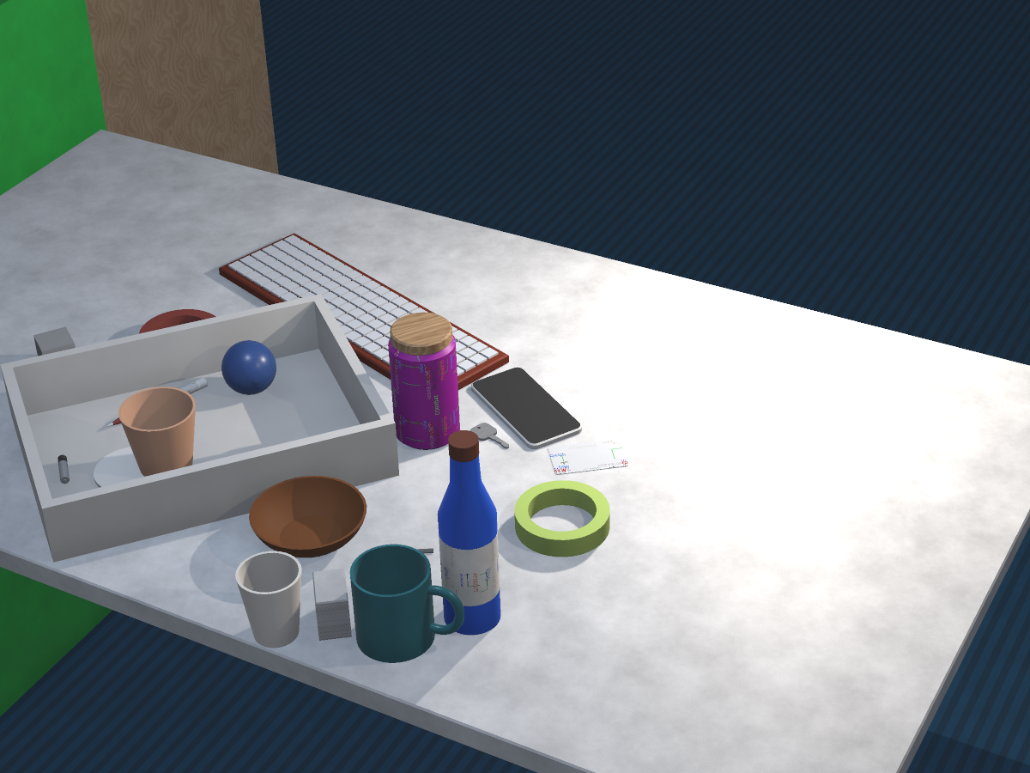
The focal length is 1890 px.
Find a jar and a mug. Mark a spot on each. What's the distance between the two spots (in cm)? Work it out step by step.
Jar: pixel (424, 380), depth ≈ 216.8 cm
Mug: pixel (399, 615), depth ≈ 190.0 cm
Offset across the image ≈ 23.6 cm
Depth offset = 216.8 - 190.0 = 26.8 cm
Straight-line distance = sqrt(offset across the image^2 + depth offset^2) = sqrt(23.6^2 + 26.8^2) = 35.7 cm
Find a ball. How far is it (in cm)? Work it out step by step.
Pixel: (249, 368)
Edge pixels: (221, 367), (275, 367)
Size in pixels = 275 - 221 = 54 px
Physical size ≈ 6.5 cm
Distance = focal length * physical size / size in pixels = 1890 * 6.5 / 54 = 227.5 cm
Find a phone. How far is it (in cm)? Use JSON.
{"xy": [526, 408], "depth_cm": 228.2}
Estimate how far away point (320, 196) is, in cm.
274.1
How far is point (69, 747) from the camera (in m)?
3.030
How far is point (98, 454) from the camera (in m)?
2.236
